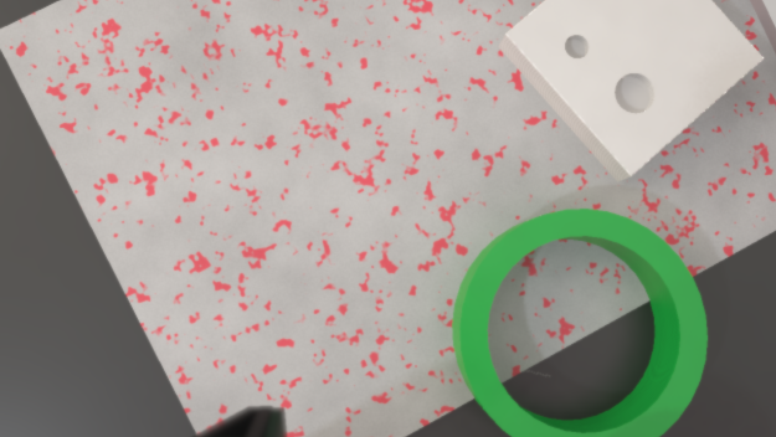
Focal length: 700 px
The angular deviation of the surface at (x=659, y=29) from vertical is 90°.
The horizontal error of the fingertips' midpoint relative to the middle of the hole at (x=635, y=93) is 12.5 centimeters.
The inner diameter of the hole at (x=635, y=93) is 1.7 centimeters.
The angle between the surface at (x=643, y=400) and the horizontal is 90°.
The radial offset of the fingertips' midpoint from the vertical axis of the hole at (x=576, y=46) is 12.9 centimeters.
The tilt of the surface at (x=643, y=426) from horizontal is 0°.
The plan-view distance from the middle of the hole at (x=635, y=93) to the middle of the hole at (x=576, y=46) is 3.1 centimeters.
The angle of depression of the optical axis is 85°.
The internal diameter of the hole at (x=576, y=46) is 1.0 centimeters.
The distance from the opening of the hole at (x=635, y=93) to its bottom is 0.6 centimeters.
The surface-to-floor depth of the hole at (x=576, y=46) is 0.5 centimeters.
